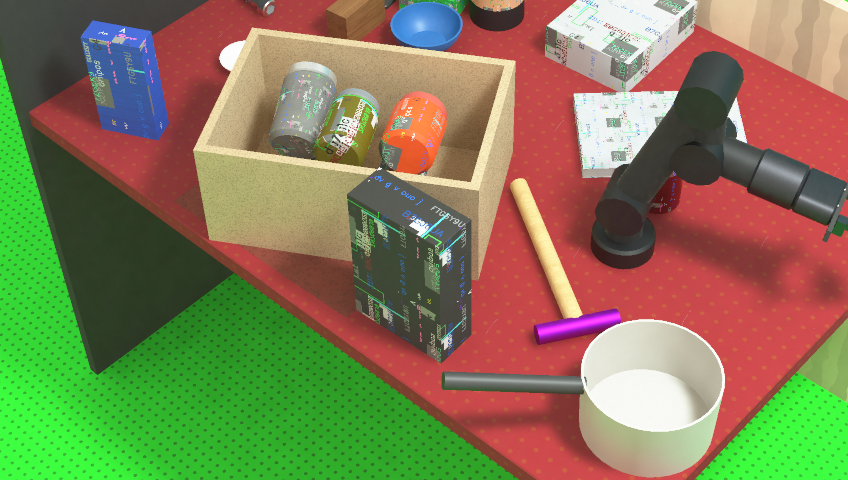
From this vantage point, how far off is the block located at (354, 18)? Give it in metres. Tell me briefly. Maybe 2.34 metres.
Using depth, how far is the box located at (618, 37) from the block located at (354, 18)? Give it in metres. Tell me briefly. Close to 0.41 metres.
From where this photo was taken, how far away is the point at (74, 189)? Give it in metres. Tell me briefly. Approximately 2.45 metres.
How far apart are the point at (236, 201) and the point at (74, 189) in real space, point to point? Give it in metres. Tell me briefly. Best guess: 0.53 metres.
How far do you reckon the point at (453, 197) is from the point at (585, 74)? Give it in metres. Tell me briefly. Straight line: 0.48 metres.
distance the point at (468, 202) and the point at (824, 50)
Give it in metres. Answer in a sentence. It comes to 0.67 metres.
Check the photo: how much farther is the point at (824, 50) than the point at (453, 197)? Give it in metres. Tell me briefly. Roughly 0.32 metres farther from the camera.
